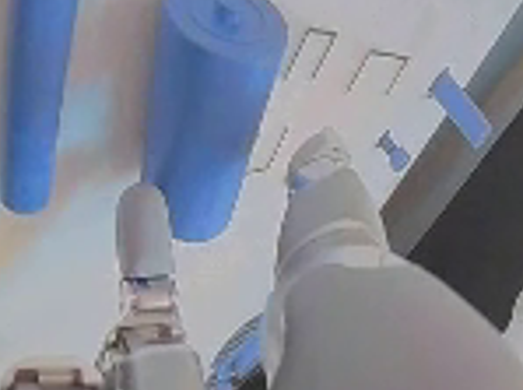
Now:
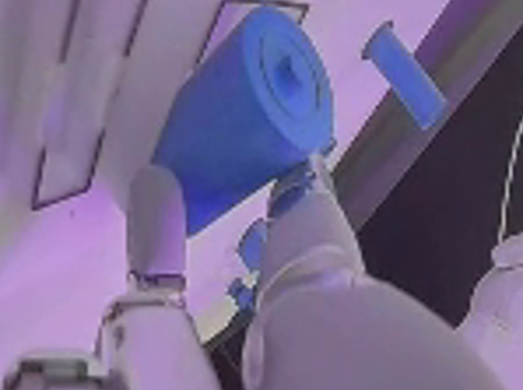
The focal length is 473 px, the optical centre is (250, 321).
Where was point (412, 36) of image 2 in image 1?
[462, 76]
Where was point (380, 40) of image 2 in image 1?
[440, 82]
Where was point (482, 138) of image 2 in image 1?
[519, 171]
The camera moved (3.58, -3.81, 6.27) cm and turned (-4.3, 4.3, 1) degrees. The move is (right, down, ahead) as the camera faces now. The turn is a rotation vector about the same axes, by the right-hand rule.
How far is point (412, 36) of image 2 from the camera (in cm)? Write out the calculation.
Same point in image 1: (462, 76)
Lens distortion: too large to triangulate
Depth ≈ 25.6 cm
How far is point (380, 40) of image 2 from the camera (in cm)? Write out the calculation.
Same point in image 1: (440, 82)
Lens distortion: too large to triangulate
Depth ≈ 19.5 cm
